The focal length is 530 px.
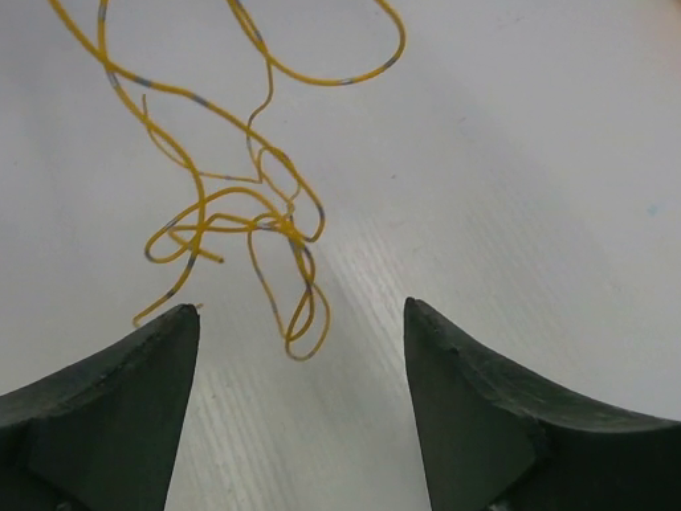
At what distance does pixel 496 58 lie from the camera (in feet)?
0.995

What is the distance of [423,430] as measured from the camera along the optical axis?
0.129 metres

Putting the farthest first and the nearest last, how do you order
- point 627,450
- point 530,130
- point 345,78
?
1. point 345,78
2. point 530,130
3. point 627,450

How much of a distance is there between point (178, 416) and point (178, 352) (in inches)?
0.61

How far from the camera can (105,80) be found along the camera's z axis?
1.170 feet

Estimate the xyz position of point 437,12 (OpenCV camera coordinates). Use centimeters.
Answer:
(6.1, -15.2, 32.5)

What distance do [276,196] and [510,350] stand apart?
0.146 meters

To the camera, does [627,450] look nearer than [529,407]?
Yes

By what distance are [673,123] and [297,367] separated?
225mm

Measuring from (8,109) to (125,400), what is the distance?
0.363 m

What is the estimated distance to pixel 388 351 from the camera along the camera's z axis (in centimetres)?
24.9

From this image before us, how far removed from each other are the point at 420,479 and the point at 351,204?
0.139 metres

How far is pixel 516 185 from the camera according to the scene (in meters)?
0.270

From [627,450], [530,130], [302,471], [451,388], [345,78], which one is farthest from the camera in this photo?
[345,78]

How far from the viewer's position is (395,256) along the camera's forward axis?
10.50 inches

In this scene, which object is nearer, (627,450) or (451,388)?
(627,450)

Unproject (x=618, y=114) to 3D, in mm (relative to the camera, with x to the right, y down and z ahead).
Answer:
(145, -74, 276)

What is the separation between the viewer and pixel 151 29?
368 millimetres

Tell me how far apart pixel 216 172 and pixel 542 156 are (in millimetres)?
181

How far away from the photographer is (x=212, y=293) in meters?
0.277

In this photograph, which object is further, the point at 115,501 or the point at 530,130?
the point at 530,130

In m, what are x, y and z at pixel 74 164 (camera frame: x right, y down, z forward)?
(-0.173, -0.059, 0.331)

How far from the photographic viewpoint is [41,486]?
0.065 meters
